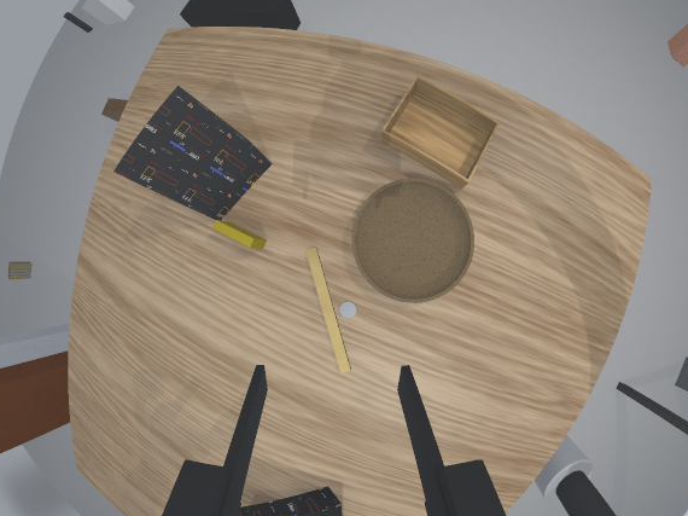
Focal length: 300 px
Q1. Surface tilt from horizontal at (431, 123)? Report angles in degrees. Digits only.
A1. 0

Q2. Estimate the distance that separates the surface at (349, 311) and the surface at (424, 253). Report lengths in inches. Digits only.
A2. 4.1

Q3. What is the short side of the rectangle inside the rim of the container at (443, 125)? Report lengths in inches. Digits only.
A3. 3.1

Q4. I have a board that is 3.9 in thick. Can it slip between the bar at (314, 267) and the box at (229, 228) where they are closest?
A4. No.

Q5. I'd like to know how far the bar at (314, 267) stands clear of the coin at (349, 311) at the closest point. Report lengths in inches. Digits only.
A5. 0.2

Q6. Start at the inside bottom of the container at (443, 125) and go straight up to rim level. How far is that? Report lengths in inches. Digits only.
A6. 1.2

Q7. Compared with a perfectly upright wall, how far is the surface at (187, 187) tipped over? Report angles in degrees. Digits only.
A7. 18

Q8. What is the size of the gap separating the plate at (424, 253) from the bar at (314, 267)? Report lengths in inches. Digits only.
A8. 1.6

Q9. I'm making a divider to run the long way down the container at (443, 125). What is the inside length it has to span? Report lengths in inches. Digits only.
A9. 4.0

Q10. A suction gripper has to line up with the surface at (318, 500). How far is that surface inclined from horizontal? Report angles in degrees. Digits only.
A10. 90

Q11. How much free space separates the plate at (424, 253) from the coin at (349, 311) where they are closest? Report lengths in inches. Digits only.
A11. 1.3

